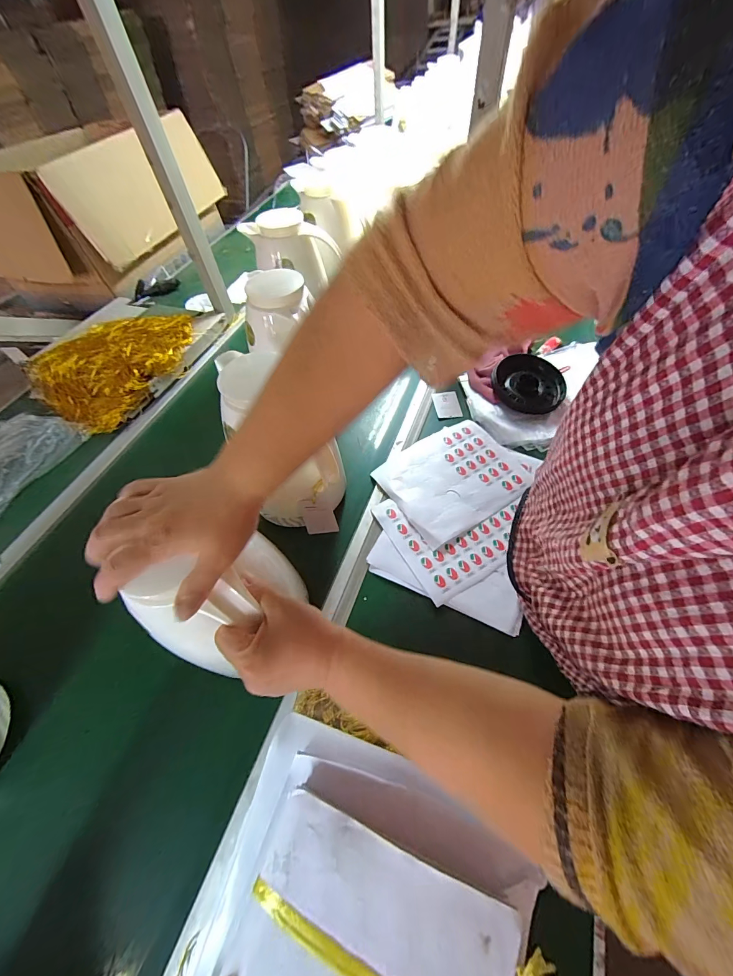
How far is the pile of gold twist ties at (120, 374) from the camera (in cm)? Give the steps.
Opposite edges: (37, 394), (192, 319)
Physical size ≈ 39.6 cm
Apparent size = sqrt((192 - 37)^2 + (394 - 319)^2) = 172 px
Focal length ≈ 350 px
Depth = focal length * physical size / apparent size = 350 * 39.6 / 172 = 80.6 cm
